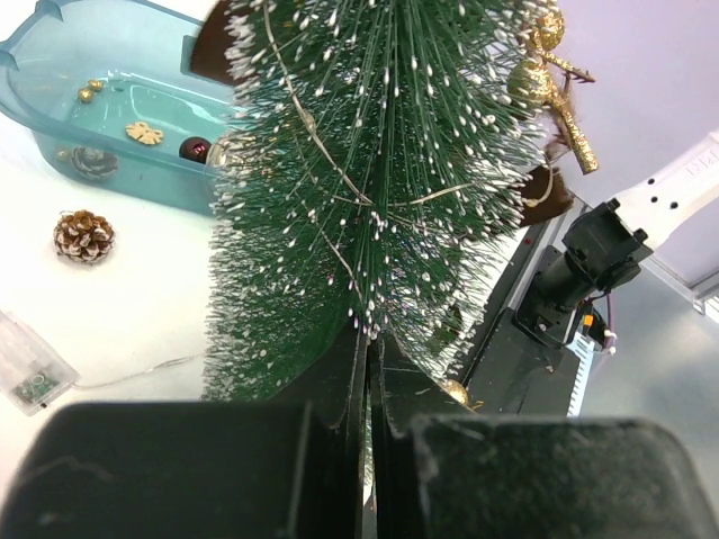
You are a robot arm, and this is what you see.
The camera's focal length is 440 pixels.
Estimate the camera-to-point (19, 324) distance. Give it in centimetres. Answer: Point (19, 324) is at a depth of 32.8 centimeters.
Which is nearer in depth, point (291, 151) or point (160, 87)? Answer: In the depth comparison of point (291, 151) and point (160, 87), the closer one is point (291, 151).
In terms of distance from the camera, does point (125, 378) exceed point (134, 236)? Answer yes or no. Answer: no
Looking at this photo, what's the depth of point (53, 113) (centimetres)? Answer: From the lens, point (53, 113) is about 43.6 centimeters away.
